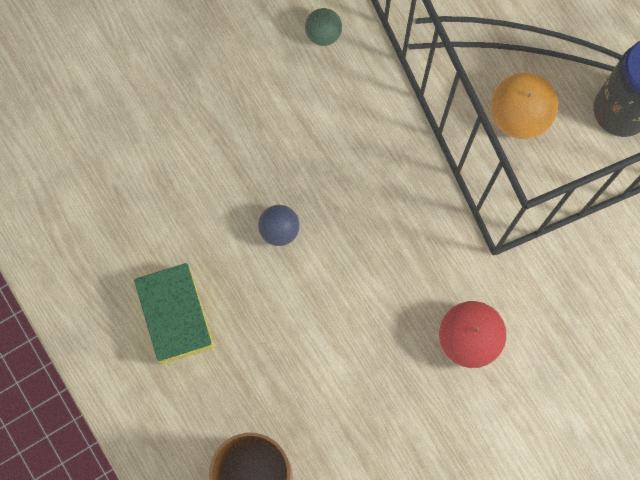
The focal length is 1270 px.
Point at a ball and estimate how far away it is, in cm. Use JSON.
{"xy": [278, 225], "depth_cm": 128.1}
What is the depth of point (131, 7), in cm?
137.5
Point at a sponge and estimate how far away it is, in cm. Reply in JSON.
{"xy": [173, 313], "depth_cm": 126.9}
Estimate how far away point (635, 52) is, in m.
1.22
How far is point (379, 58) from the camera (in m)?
1.36
